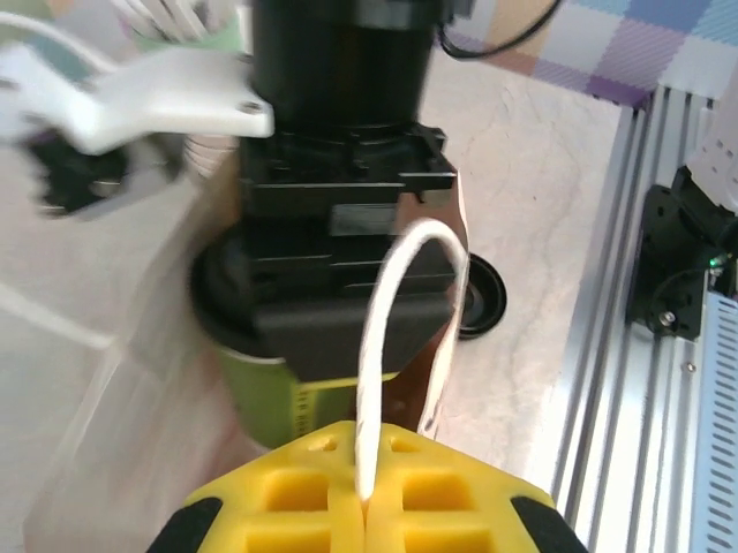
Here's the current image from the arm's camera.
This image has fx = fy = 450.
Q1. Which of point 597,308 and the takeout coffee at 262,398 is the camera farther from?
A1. Point 597,308.

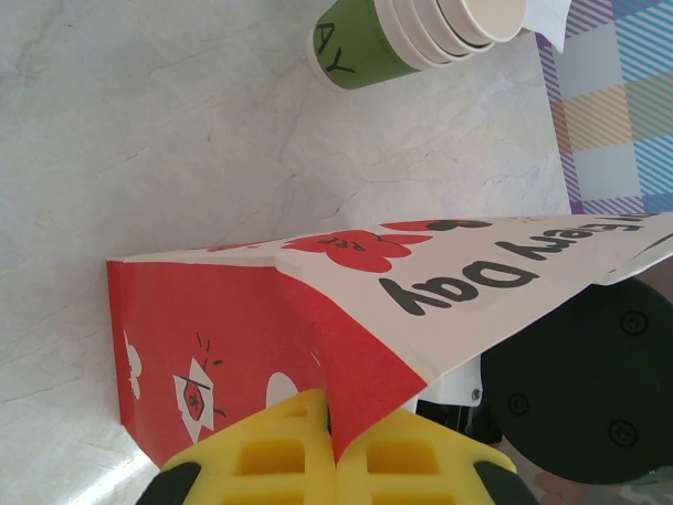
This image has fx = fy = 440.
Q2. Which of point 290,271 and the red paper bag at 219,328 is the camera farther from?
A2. The red paper bag at 219,328.

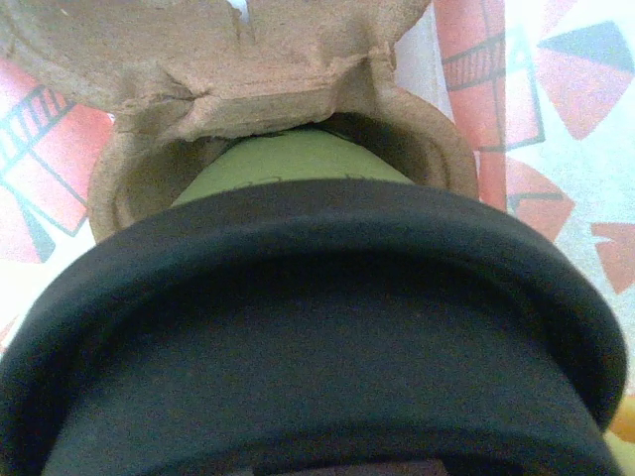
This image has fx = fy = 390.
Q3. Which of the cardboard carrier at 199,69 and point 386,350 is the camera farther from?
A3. The cardboard carrier at 199,69.

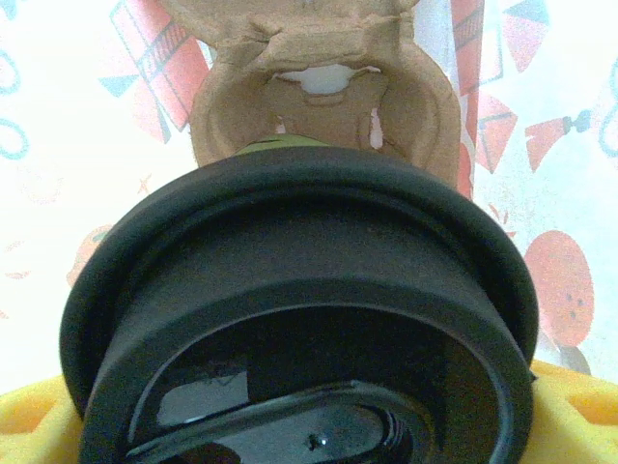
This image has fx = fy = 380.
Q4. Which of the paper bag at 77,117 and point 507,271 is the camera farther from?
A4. The paper bag at 77,117.

